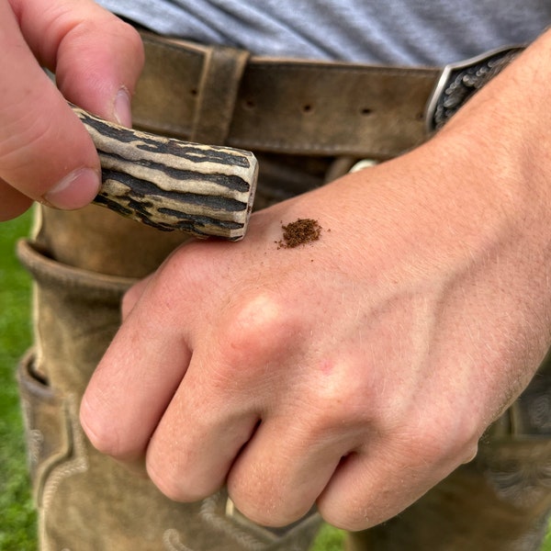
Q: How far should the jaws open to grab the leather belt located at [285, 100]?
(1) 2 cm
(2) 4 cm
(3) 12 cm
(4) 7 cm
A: 2
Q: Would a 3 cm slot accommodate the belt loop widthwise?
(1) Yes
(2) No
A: 1
